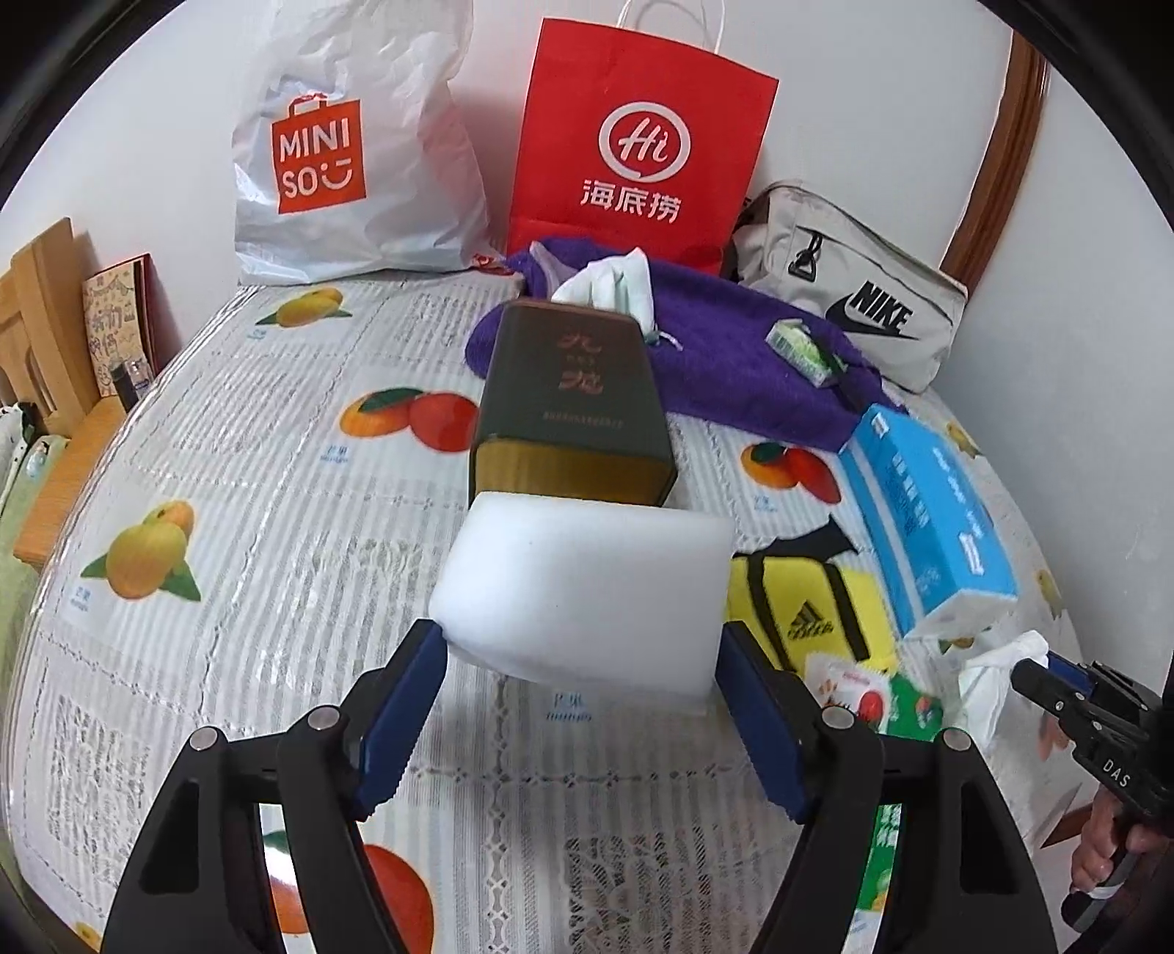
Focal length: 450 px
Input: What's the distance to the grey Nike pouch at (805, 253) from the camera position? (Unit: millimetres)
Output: 397
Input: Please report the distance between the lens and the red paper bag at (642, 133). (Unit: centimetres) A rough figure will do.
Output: 30
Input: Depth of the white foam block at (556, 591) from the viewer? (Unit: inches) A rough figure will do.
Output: 5
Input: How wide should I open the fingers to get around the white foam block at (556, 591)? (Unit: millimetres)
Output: 52
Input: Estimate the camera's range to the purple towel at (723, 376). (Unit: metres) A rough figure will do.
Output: 0.27
